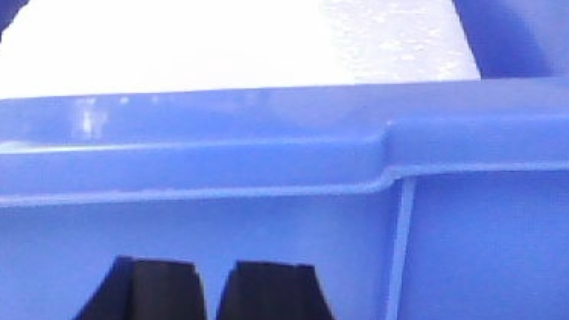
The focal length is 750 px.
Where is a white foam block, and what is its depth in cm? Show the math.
Pixel: (224, 22)
Edge pixels: (5, 29), (455, 12)
Size in pixels = sqrt((455 - 5)^2 + (29 - 12)^2) = 450 px
Real size ≈ 26.3 cm
Distance from the camera = focal length * real size / size in pixels = 750 * 26.3 / 450 = 43.8 cm
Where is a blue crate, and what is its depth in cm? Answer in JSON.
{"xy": [180, 166], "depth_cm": 16.2}
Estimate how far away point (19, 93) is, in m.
0.393
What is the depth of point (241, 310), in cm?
9.9
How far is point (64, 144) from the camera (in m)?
0.165
